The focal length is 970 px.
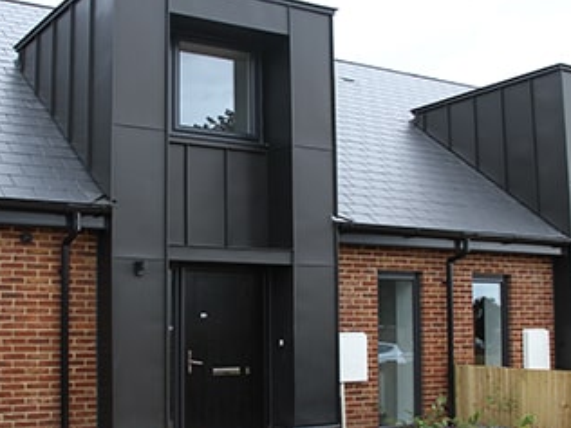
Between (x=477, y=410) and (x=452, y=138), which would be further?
(x=452, y=138)

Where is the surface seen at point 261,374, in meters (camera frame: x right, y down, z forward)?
(-0.28, 1.86, 11.16)

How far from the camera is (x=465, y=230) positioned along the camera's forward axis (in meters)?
12.9

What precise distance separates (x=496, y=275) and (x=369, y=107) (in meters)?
4.32

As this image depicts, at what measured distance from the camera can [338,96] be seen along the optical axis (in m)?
16.3

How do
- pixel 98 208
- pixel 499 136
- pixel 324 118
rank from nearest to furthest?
1. pixel 98 208
2. pixel 324 118
3. pixel 499 136

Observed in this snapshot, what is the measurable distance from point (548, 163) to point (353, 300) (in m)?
4.53

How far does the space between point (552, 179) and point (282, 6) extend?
5.49 m

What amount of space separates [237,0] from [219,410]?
464cm

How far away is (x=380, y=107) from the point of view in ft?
55.3

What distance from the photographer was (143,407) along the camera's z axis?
9.69 m

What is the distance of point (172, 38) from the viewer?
36.4 feet

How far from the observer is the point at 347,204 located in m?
12.4

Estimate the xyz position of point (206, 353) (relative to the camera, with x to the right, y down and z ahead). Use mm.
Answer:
(-875, 1548, 10745)

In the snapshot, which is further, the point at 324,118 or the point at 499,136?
the point at 499,136

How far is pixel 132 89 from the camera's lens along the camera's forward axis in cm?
1013

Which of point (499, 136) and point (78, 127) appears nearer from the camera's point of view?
point (78, 127)

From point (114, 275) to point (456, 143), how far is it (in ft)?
27.1

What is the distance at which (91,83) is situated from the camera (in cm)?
1061

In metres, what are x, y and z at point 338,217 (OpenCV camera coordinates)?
(0.63, 0.04, 11.49)

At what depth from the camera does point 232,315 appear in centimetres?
1104

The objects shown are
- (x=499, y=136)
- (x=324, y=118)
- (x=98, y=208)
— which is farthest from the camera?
(x=499, y=136)

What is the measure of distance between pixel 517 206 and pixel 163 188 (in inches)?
264
